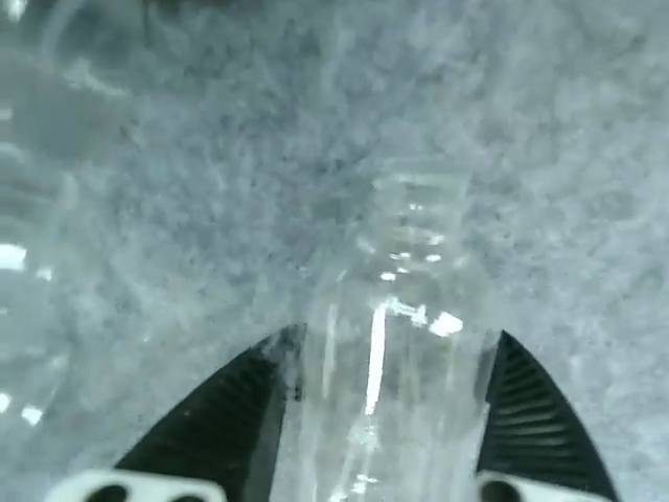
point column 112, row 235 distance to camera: 4.7 inches
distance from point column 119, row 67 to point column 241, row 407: 3.1 inches
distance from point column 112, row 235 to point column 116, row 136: 1.0 inches
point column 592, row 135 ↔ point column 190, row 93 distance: 3.6 inches
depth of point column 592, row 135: 4.2 inches
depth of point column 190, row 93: 4.2 inches
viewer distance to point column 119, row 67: 4.1 inches
